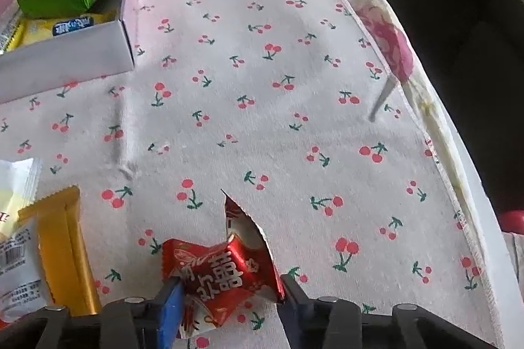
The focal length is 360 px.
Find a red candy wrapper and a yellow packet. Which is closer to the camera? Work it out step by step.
Red candy wrapper: pixel (223, 274), depth ~ 12.2 cm
Yellow packet: pixel (61, 243), depth ~ 16.7 cm
Compare the depths: 12.2 < 16.7
Closer to the camera: red candy wrapper
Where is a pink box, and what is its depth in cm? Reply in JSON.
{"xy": [10, 68], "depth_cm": 21.0}
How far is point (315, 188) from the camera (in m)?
0.196
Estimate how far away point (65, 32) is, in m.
0.233
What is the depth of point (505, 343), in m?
0.146
